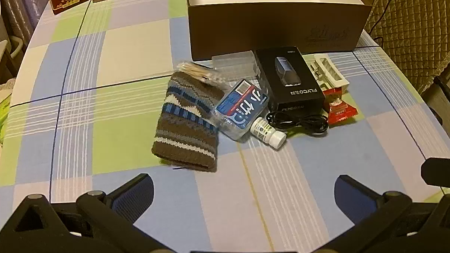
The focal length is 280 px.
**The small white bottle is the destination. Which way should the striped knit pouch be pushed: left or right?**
Right.

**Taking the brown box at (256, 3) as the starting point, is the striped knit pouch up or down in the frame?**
Down.

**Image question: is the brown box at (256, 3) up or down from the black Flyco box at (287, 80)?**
Up.

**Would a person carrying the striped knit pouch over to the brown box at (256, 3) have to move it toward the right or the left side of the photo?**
Right.

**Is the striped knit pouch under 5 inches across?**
Yes.

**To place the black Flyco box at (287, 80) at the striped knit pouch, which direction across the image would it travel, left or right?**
Left.

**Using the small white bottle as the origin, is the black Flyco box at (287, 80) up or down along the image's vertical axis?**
Up.

